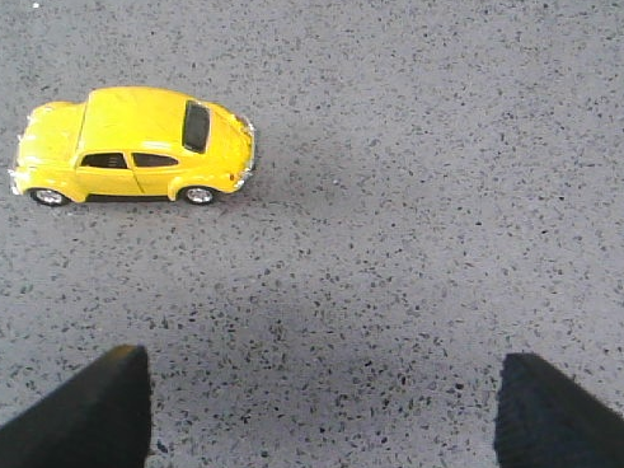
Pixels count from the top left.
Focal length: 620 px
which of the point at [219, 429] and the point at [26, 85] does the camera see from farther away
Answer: the point at [26, 85]
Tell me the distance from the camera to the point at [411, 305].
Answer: 26.4 cm
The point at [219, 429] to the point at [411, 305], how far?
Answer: 9.3 cm
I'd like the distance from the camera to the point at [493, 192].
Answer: 28.8 cm
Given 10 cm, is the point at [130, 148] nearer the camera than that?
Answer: no
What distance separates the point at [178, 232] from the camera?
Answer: 28.8 cm
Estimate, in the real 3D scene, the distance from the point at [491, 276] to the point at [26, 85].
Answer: 25.4 cm
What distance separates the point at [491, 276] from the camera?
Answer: 26.9 cm
